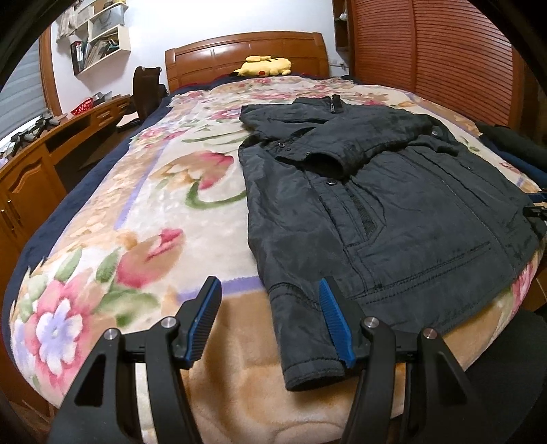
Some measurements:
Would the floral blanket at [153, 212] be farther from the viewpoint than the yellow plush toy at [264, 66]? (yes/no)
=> no
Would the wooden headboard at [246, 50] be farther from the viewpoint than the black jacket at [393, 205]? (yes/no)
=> yes
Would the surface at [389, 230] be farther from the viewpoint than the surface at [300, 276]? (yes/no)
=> yes
